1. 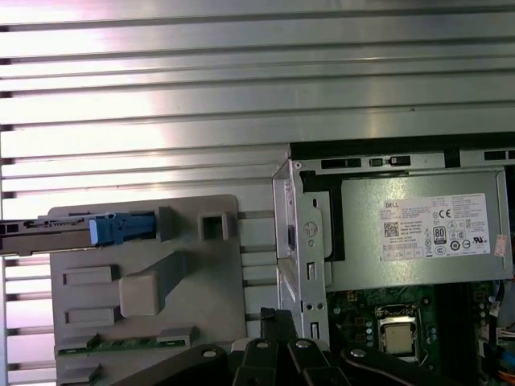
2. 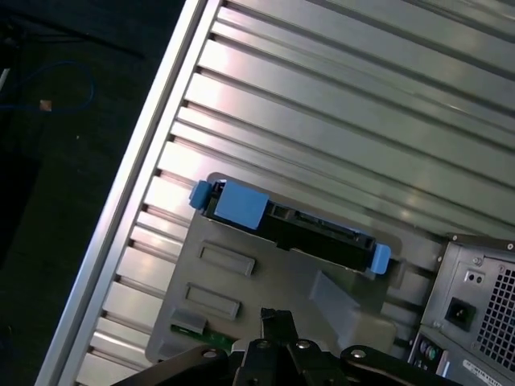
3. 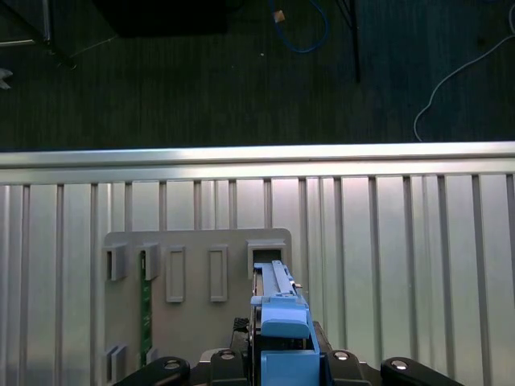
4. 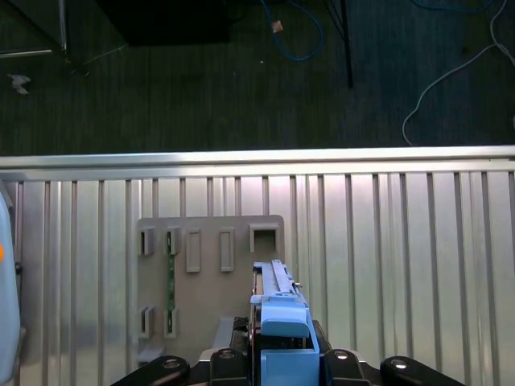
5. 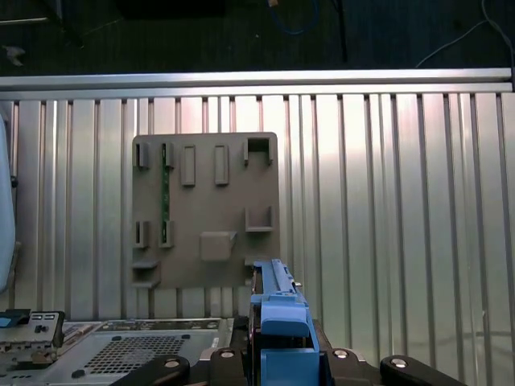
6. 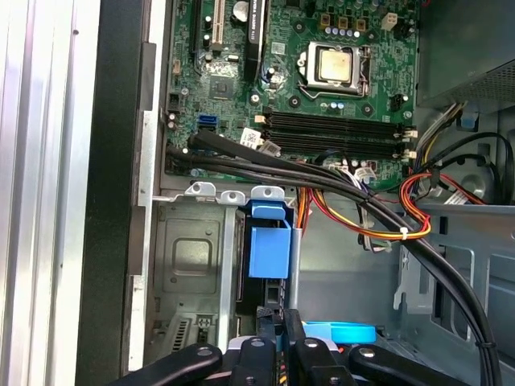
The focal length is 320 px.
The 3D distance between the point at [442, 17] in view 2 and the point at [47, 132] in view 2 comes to 1.253 m.
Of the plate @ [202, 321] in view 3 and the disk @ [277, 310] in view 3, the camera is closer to the disk.
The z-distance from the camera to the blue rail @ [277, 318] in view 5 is 0.120 m.
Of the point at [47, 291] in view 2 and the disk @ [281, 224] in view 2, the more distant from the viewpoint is the point at [47, 291] in view 2.
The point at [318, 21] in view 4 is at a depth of 1.299 m.
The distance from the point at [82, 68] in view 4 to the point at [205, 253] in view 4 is 1.193 m.
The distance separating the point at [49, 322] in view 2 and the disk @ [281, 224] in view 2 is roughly 1.292 m.
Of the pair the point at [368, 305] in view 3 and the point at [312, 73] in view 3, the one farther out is the point at [312, 73] in view 3.
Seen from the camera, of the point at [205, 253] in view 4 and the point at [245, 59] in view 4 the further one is the point at [245, 59] in view 4.
